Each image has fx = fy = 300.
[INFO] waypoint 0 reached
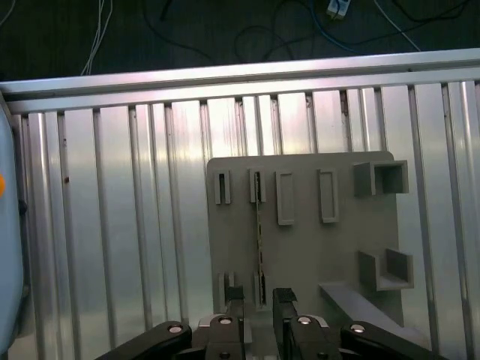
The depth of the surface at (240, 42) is 1.160 m.
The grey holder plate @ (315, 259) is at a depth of 0.322 m.
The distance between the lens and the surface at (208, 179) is 0.327 m.
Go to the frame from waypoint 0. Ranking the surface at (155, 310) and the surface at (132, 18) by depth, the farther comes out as the surface at (132, 18).
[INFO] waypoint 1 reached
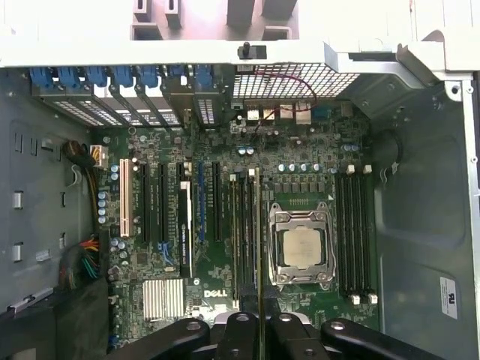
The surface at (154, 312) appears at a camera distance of 0.324 m.
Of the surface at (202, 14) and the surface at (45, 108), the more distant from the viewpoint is the surface at (202, 14).
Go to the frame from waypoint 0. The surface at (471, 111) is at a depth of 0.338 m.
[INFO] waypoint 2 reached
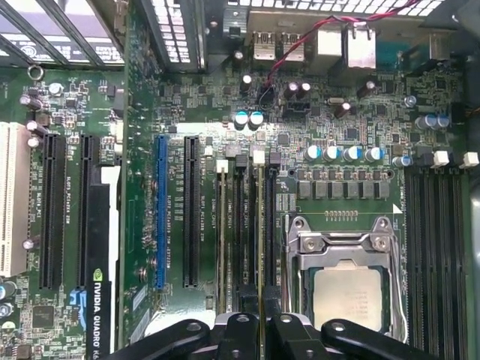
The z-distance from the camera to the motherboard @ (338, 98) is 0.192 m.
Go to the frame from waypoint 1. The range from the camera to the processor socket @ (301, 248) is 0.338 m.
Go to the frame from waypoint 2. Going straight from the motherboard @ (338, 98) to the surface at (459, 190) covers 0.101 m.
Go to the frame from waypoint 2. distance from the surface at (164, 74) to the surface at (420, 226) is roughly 0.192 m
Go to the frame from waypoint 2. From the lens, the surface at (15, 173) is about 0.164 m away.
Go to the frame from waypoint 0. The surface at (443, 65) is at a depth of 0.340 m.
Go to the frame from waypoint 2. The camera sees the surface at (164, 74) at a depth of 0.186 m.
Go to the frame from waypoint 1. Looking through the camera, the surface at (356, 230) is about 0.347 m away.
